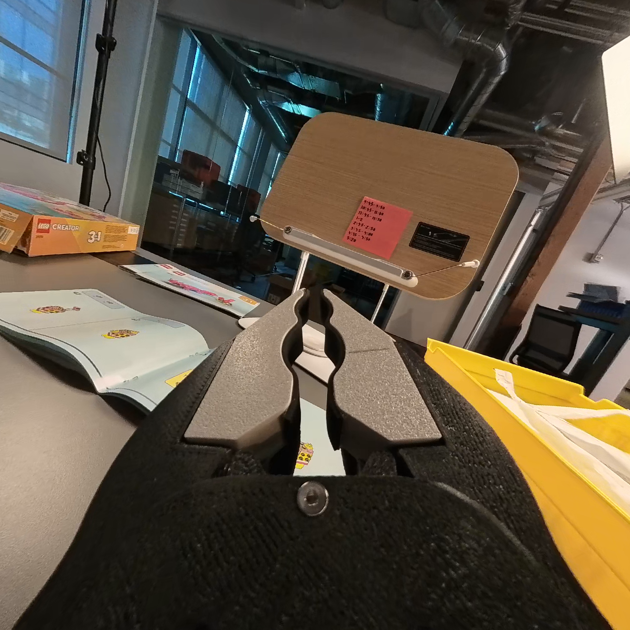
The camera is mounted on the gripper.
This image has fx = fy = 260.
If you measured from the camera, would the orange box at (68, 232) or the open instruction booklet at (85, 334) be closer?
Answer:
The open instruction booklet
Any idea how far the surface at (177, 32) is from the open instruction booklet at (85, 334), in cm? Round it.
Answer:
420cm
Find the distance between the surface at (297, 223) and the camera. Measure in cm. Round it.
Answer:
42cm
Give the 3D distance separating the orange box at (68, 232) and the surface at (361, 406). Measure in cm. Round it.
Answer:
56cm
